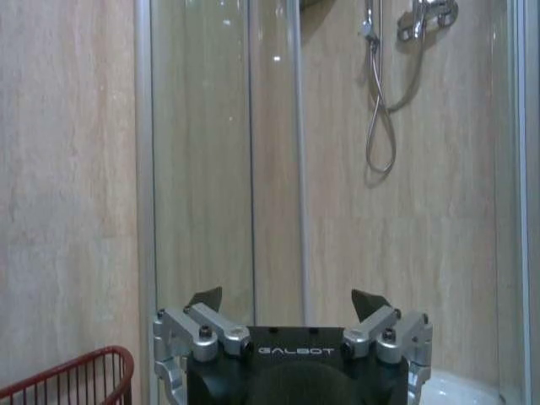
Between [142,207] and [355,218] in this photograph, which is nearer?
[142,207]

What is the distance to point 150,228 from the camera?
2.345 feet

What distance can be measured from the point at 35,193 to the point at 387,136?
1165mm

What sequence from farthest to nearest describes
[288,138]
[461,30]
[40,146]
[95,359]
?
[461,30], [95,359], [40,146], [288,138]

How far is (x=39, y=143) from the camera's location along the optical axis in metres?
0.575

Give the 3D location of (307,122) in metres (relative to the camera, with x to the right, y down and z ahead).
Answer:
(0.156, -0.293, 1.341)

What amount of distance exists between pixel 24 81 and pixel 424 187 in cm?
123.3

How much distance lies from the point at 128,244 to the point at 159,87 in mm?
319

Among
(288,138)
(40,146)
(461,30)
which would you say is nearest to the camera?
(288,138)

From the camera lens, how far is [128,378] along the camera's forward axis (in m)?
0.546

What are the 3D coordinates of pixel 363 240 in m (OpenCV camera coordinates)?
(0.387, 0.122, 1.212)

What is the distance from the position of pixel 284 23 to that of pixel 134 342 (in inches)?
26.69

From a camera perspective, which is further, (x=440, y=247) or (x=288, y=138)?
(x=440, y=247)

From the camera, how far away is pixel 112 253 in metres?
0.678

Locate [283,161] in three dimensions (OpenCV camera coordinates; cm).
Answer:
(1.6, -5.8, 51.7)

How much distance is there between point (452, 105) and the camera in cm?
104.4

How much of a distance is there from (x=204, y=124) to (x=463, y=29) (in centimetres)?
102.0

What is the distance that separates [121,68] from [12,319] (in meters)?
0.482

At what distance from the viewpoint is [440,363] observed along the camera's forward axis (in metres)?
1.026

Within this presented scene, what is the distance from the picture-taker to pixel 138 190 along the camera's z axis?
72.0 centimetres

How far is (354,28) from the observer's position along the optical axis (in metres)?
1.261

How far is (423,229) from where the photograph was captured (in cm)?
108.6

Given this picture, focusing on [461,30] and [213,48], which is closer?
[213,48]
